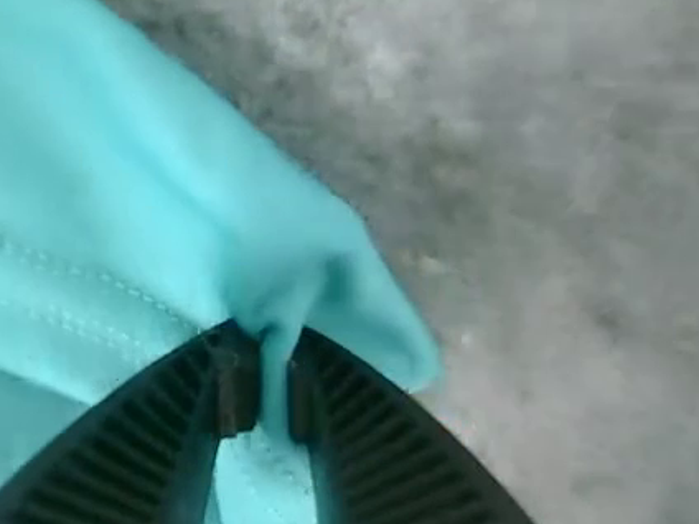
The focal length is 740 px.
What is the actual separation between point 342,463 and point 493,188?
56 mm

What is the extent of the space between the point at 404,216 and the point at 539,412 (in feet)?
0.162

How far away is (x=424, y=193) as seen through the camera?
0.128 meters

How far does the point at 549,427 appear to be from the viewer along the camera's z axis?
14.9 centimetres

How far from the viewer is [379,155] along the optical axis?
125 mm

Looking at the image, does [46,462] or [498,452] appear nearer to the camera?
[46,462]

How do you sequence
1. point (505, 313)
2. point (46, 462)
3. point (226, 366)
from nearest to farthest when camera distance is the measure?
point (46, 462) → point (226, 366) → point (505, 313)

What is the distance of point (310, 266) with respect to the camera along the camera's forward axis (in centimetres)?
12.3

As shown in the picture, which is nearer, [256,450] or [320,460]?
[320,460]

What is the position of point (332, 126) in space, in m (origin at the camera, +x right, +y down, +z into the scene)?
(-0.003, -0.023, 0.122)

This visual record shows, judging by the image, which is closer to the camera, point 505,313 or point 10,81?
point 10,81

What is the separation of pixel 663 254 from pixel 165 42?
94mm

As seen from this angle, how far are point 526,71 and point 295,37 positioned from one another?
38 mm

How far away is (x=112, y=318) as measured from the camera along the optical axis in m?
0.126

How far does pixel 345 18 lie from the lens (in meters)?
0.115

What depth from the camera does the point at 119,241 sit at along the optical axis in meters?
0.122

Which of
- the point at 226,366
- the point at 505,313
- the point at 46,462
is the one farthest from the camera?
the point at 505,313

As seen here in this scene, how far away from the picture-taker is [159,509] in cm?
8.9

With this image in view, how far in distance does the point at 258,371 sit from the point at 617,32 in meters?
0.079

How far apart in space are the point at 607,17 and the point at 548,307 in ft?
0.169

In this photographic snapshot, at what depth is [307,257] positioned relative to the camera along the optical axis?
0.122 m

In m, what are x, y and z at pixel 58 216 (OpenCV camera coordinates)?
(-0.048, -0.007, 0.121)

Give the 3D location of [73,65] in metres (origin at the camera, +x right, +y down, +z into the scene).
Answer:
(-0.042, -0.030, 0.110)
